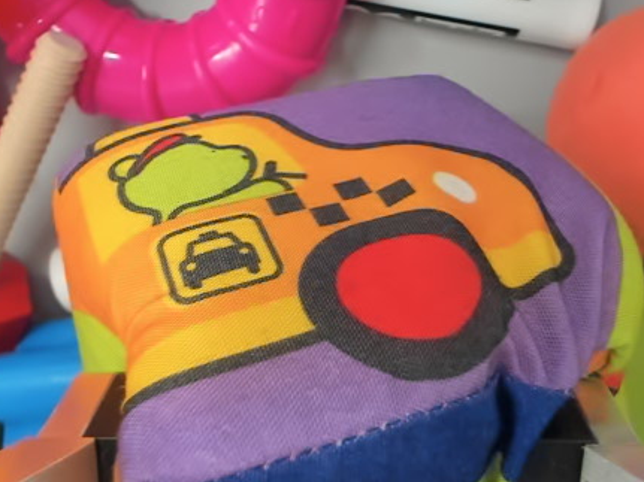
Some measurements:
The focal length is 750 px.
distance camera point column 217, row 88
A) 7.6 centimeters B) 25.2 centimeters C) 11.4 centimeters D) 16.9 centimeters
D
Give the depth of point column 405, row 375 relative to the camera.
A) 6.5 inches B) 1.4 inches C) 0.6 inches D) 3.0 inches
D
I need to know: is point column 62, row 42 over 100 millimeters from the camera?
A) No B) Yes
B
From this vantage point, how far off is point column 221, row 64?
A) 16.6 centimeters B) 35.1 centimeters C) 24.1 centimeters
A
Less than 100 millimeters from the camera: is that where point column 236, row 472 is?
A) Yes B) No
A
